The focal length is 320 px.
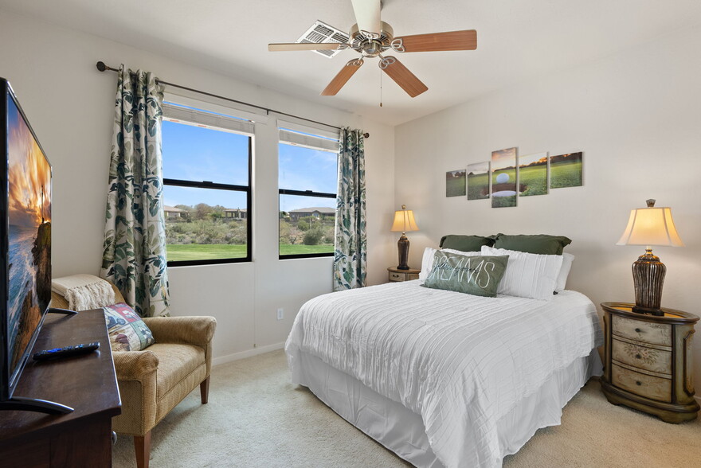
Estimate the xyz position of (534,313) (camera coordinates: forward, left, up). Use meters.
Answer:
(2.04, -1.17, -0.50)

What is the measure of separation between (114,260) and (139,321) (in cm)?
66

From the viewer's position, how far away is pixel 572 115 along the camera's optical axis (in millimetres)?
2844

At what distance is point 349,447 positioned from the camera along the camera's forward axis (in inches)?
71.6

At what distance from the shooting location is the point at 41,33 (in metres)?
2.23

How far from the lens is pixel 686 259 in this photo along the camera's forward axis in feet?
7.57

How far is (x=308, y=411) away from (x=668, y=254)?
285cm

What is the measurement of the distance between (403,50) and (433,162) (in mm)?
2157

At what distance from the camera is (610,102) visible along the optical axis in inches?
104

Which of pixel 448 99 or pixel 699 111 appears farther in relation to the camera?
pixel 448 99

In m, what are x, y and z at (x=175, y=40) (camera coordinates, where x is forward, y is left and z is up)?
(2.48, 1.35, 1.49)

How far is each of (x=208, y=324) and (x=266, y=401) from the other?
2.32 ft

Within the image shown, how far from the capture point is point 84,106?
240 centimetres

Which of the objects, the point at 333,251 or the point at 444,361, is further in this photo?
the point at 333,251

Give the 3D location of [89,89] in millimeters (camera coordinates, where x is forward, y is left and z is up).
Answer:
(2418, 1966, 1089)

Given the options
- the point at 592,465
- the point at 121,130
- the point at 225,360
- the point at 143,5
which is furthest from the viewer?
the point at 225,360

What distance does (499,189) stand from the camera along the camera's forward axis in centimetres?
333

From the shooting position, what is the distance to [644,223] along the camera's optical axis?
7.16 ft

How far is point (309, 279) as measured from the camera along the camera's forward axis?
12.0ft

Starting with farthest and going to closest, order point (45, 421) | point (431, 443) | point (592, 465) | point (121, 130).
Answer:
1. point (121, 130)
2. point (592, 465)
3. point (431, 443)
4. point (45, 421)

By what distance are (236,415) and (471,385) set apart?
1.58 meters

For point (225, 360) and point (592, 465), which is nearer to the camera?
point (592, 465)

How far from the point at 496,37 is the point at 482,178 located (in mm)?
1429
